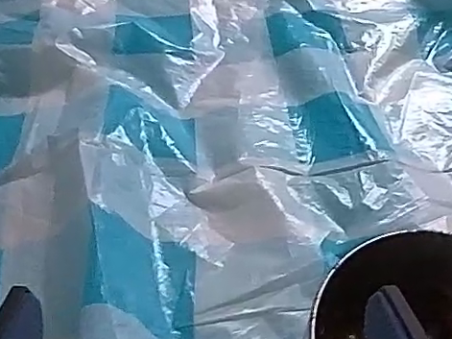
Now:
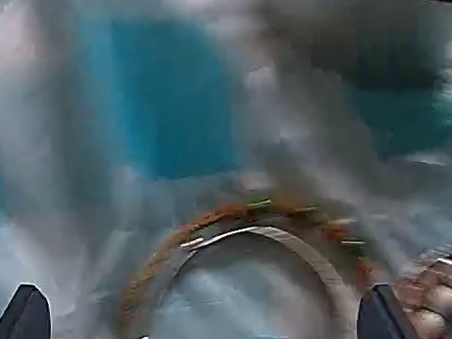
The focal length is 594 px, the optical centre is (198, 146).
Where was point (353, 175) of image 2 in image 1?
out of view
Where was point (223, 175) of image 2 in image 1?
out of view
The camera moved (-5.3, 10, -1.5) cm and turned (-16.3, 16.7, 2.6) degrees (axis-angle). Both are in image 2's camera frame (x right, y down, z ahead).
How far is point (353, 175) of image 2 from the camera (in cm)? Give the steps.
In image 1: out of view, so can't triangulate
Estimated depth ≈ 19.8 cm
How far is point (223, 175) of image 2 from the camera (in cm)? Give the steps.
In image 1: out of view, so can't triangulate
Estimated depth ≈ 18.4 cm
